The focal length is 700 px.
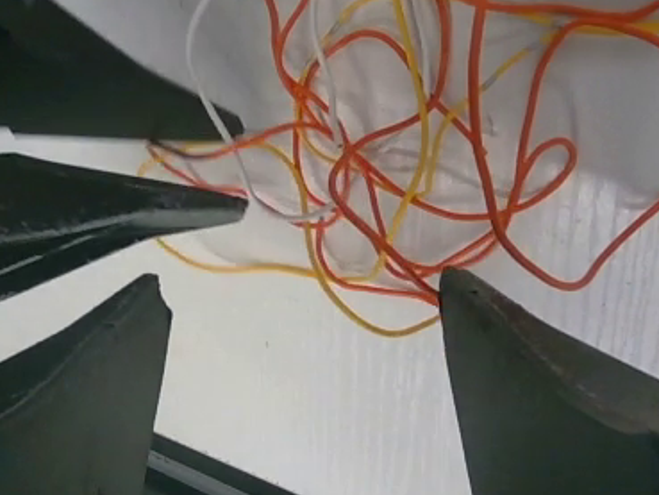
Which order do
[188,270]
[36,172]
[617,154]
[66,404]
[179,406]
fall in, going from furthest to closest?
1. [179,406]
2. [188,270]
3. [617,154]
4. [36,172]
5. [66,404]

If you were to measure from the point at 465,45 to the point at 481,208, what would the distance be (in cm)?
4.4

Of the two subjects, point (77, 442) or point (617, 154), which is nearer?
point (77, 442)

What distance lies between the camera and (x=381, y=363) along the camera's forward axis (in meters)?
0.23

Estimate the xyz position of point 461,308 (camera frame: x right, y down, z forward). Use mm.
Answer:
(25, 11, 132)

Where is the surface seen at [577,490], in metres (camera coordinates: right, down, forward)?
(0.027, 0.026, 0.078)

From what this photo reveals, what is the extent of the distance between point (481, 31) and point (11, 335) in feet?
0.95

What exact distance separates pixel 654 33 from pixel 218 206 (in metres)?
0.11

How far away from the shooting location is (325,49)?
19.4 centimetres

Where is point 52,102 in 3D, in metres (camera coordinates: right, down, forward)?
(-0.071, -0.037, 0.173)

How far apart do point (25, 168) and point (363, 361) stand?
13.5 cm

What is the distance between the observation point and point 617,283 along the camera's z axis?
18.3 centimetres

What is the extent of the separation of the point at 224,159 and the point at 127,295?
111 mm

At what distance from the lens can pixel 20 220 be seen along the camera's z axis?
0.442ft

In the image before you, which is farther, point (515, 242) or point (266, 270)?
point (266, 270)

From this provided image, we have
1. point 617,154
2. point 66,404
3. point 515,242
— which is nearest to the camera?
point 66,404

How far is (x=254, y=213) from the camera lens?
235 mm

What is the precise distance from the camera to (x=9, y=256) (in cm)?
16.9

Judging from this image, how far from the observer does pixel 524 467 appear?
3.80 inches

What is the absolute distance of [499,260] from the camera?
19.6 cm

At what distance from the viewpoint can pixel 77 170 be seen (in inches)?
5.94

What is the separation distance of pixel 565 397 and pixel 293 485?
22.3 centimetres

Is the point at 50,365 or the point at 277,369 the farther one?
the point at 277,369
